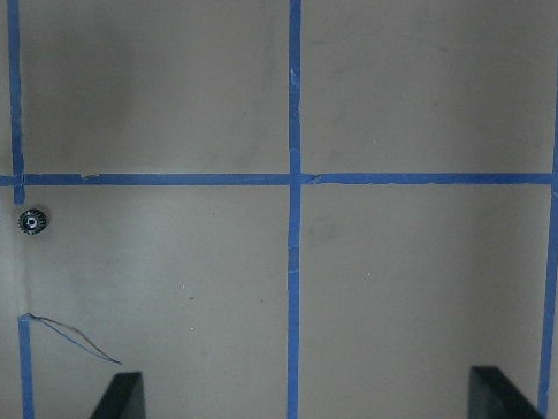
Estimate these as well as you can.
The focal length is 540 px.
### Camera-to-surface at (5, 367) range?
49.1 cm

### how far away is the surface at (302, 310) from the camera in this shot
49.7 cm

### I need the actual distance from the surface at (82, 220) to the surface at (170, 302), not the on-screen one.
10.9 cm

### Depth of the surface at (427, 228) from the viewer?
49.2 cm

